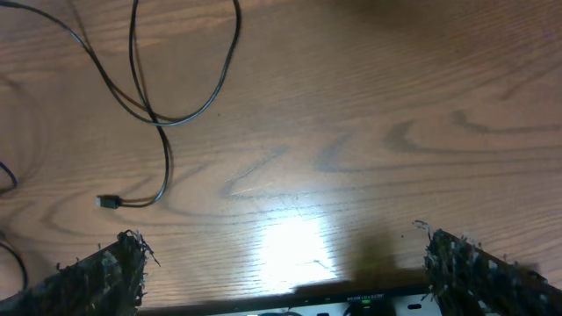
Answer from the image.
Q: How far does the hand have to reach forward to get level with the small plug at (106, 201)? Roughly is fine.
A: 11 inches
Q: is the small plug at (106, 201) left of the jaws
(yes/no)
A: yes
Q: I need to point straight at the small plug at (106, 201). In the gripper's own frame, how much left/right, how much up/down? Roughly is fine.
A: left: 10 inches, then down: 6 inches
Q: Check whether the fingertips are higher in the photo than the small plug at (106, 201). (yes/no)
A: no
